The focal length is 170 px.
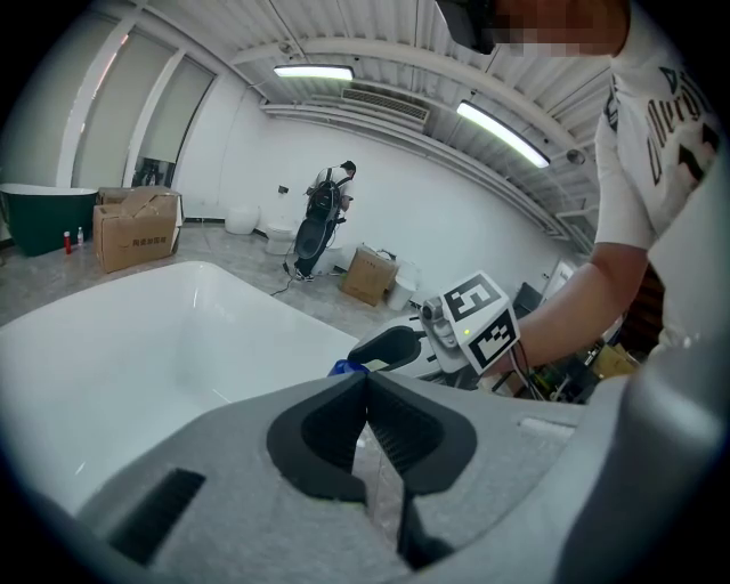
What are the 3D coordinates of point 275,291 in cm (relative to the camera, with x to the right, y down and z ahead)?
(-97.2, 1.4, 174.9)

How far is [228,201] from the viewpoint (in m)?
2.88

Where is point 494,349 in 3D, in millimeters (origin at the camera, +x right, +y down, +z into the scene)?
(133, 61, 148)

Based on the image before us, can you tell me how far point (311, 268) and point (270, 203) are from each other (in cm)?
196.0

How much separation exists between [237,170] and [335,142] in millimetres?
2114

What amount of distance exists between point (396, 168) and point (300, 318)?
10.469 ft

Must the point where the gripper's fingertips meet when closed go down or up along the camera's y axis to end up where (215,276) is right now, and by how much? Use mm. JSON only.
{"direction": "up", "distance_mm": 108}

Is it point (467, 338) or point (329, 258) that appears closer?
point (467, 338)

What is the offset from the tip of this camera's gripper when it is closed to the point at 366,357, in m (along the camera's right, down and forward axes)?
(-0.006, 0.036, 0.110)

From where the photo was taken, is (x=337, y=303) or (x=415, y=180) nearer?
(x=337, y=303)

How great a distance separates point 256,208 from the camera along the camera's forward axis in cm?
296.4

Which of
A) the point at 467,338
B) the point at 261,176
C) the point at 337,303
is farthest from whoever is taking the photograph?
the point at 261,176

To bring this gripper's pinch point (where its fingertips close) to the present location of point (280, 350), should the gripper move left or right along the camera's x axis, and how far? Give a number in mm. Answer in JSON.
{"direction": "left", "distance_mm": 305}

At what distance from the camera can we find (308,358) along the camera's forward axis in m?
0.55

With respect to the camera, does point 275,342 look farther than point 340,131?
No

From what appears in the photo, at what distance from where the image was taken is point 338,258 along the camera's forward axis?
3.10 meters

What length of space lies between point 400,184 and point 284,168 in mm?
2317

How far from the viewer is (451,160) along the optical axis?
2198 millimetres

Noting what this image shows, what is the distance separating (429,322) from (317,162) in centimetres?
370.7

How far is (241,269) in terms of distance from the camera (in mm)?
1780

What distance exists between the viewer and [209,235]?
2190 mm

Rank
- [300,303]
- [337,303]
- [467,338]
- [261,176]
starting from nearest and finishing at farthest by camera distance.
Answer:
[467,338], [300,303], [337,303], [261,176]

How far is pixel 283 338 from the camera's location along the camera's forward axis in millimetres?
559

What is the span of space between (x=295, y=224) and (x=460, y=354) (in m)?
3.48

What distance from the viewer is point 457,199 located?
268.8cm

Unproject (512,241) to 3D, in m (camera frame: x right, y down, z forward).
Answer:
(2.917, -0.969, 2.740)

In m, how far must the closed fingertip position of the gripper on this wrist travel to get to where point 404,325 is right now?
0.12
